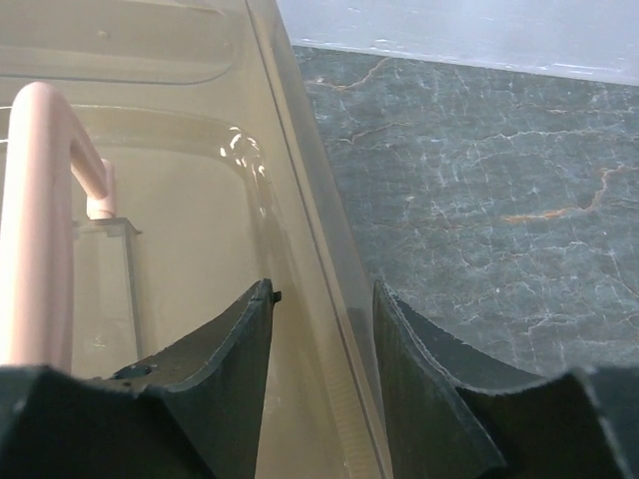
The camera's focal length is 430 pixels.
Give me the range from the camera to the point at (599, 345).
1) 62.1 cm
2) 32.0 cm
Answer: 2) 32.0 cm
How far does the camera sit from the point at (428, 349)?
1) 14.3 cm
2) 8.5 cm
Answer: 2) 8.5 cm
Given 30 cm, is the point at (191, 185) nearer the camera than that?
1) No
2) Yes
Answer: 2) Yes
